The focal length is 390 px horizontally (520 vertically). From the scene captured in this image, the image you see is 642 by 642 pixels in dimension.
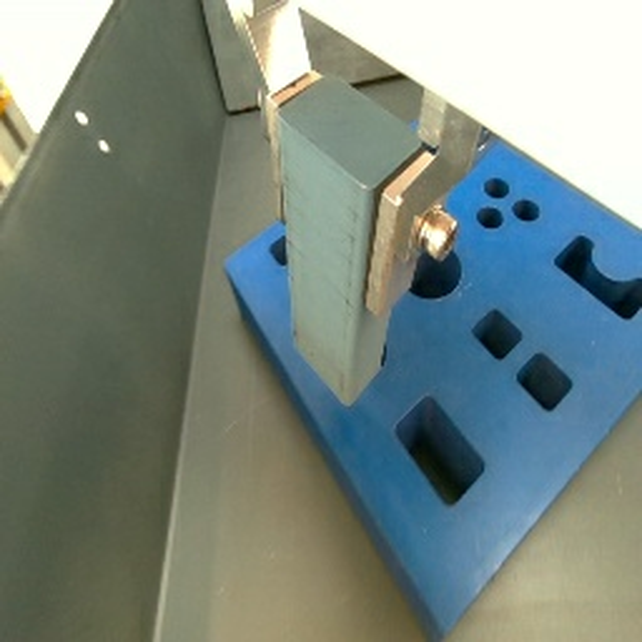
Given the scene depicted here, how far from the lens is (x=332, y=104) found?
0.411 feet

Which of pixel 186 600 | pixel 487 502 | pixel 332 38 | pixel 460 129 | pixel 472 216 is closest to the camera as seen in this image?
pixel 460 129

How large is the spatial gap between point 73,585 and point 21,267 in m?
0.128

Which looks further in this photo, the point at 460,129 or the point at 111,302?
the point at 111,302

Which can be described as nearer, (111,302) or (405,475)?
(405,475)

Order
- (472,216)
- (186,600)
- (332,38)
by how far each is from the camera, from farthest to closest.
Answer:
(332,38), (472,216), (186,600)

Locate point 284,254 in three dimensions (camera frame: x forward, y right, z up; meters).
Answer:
(0.319, -0.023, 0.042)

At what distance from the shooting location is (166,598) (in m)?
0.243

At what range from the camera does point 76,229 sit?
24.8 cm

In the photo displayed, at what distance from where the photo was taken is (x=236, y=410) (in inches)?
11.81

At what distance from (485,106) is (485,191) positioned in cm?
25.8

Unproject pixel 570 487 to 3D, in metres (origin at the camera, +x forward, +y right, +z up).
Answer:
(0.239, 0.158, -0.076)

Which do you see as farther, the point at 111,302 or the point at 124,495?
the point at 111,302

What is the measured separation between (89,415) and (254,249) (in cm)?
14.2

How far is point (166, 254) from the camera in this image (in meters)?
0.329

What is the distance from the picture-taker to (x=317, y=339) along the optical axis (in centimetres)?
17.2

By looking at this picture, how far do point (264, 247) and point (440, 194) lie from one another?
0.685 feet

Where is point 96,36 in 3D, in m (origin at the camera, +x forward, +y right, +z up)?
(0.310, -0.173, 0.172)

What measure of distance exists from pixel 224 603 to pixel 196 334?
0.165 m

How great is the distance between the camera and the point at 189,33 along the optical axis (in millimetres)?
448

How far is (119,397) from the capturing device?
0.251 m

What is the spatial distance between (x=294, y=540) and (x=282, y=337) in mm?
98

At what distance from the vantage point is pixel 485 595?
219mm
